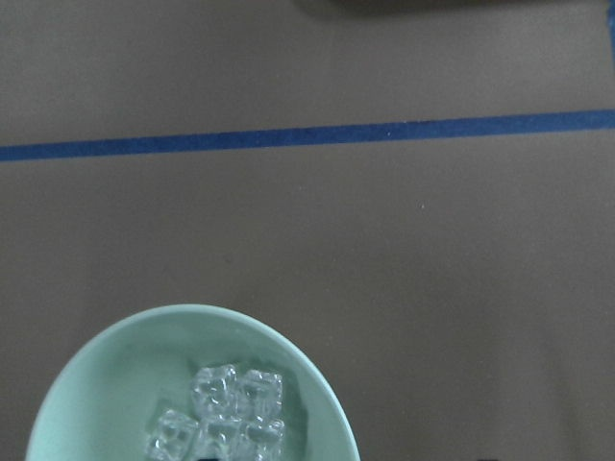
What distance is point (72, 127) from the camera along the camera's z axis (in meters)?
0.264

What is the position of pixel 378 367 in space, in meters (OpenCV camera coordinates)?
(0.033, 0.066, 0.213)

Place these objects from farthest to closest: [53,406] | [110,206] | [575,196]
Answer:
1. [110,206]
2. [575,196]
3. [53,406]

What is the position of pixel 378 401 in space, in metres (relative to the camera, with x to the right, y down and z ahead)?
(0.033, 0.082, 0.210)

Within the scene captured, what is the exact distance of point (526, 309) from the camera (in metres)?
0.205

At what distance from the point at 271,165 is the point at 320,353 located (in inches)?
3.95

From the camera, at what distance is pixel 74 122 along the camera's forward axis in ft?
0.866

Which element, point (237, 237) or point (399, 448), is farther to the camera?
point (237, 237)

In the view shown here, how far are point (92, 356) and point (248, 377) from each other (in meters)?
0.071

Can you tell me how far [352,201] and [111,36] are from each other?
0.179 meters

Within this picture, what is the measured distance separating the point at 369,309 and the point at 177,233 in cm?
11.0

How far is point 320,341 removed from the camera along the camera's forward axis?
0.718ft

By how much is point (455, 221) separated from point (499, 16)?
11.0 centimetres

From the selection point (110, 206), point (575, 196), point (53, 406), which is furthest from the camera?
point (110, 206)

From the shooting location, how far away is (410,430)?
0.206 metres

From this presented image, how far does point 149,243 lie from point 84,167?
63 mm

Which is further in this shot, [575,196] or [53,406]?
[575,196]

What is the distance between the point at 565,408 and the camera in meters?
0.198

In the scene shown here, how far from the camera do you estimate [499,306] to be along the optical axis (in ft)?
0.681

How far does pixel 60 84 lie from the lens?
270mm

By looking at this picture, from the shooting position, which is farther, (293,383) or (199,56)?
(199,56)

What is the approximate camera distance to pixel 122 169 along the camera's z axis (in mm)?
254

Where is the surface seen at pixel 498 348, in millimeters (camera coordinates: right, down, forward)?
(87, 55, 205)
